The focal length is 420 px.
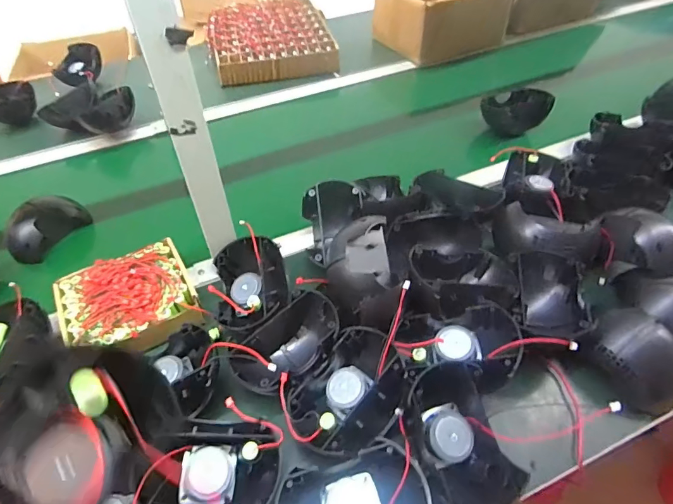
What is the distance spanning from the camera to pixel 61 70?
3.195 feet

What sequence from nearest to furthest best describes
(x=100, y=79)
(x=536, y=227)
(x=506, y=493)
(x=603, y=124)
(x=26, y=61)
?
(x=506, y=493), (x=536, y=227), (x=603, y=124), (x=100, y=79), (x=26, y=61)

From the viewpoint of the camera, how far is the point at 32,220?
63.9cm

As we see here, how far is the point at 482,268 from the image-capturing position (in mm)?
585

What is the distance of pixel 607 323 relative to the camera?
0.544m

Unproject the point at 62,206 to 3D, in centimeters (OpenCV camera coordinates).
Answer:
(-46.2, -7.6, 67.4)

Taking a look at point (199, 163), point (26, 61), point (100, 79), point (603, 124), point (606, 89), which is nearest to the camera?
point (199, 163)

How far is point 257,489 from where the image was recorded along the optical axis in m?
0.426

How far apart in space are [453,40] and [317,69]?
0.350 m

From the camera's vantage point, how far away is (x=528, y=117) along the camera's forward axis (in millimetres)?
856

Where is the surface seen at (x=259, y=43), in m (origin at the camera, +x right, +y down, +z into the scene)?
(-0.205, -0.545, 1.069)

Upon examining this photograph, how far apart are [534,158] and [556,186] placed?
2.29 inches

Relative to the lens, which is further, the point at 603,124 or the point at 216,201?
the point at 603,124

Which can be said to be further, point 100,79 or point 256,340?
point 100,79

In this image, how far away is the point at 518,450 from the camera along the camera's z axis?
479mm

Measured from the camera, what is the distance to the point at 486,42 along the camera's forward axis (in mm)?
1123

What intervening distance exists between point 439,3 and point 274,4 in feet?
1.827

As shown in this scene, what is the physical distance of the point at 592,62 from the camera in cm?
138.7

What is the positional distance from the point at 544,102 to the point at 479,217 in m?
0.405

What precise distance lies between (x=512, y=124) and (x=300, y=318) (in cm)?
58.0

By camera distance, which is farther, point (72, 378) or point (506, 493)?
point (506, 493)

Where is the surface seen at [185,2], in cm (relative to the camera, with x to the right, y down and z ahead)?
(-74.5, -123.1, 197.9)

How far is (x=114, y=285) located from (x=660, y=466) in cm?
134.0
